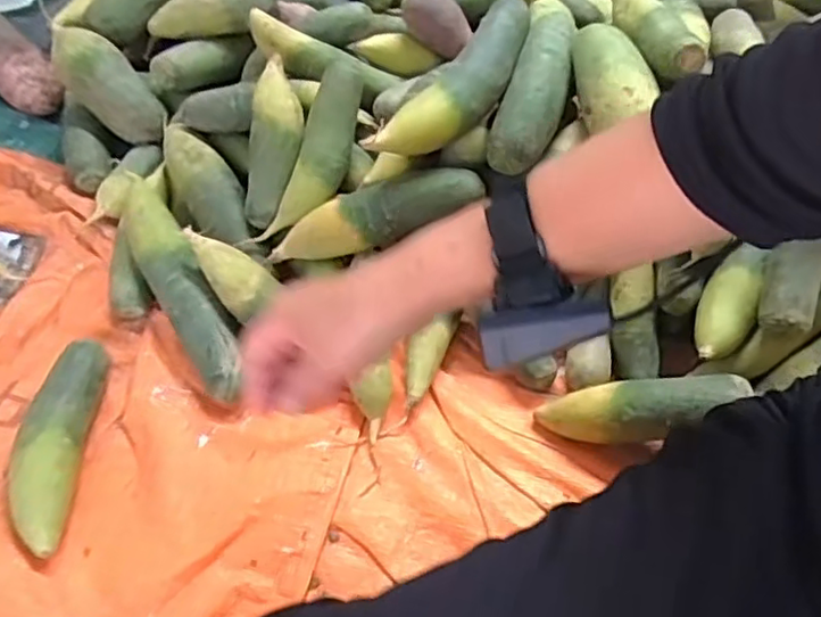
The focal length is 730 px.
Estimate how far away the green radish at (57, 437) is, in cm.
70.3
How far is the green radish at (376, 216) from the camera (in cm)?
76.3
